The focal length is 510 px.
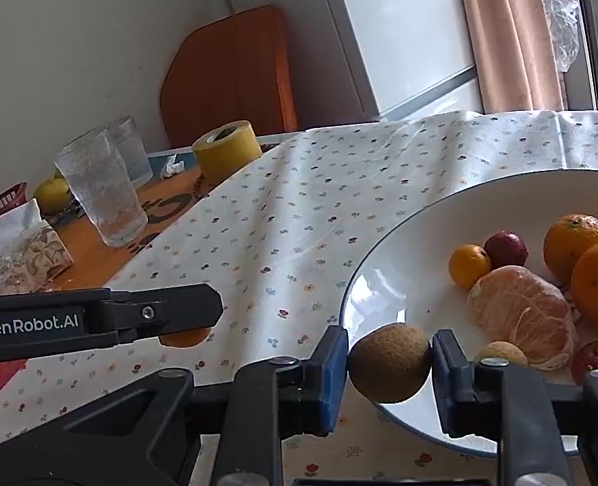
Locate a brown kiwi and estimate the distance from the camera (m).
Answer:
(389, 362), 0.122 m

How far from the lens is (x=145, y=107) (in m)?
1.348

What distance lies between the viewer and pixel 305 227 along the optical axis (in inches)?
17.15

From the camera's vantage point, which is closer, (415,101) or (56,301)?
(56,301)

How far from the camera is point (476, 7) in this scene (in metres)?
1.074

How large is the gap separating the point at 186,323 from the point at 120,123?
23.75 inches

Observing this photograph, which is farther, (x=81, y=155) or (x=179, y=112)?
(x=179, y=112)

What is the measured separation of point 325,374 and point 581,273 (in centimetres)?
17.2

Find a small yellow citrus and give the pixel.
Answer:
[468, 264]

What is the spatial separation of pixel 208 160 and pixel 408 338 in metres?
0.515

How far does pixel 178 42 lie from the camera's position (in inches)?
52.54

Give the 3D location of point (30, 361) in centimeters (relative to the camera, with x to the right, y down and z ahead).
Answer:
(-25.1, 10.9, 41.3)

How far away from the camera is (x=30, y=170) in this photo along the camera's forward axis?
1215mm

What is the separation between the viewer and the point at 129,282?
0.464 metres

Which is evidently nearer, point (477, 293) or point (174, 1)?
point (477, 293)

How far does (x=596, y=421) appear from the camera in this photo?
71 mm

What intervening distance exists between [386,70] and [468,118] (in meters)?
0.597

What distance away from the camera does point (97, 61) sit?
1.238m

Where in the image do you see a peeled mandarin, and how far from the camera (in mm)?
(522, 316), 229 mm

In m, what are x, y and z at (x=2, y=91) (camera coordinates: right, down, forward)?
(-0.793, -0.370, 1.120)
